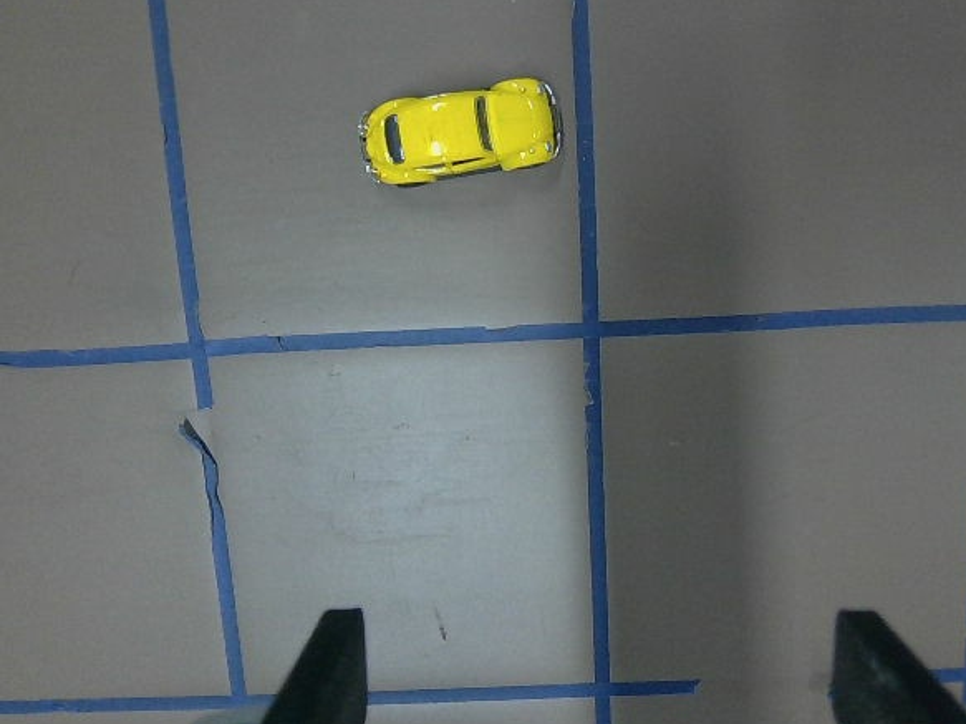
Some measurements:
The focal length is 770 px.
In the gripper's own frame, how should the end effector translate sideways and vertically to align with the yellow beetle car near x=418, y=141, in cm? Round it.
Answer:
Move 8 cm to the left and 14 cm up.
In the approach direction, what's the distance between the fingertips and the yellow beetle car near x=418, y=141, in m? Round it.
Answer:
Approx. 0.28 m.
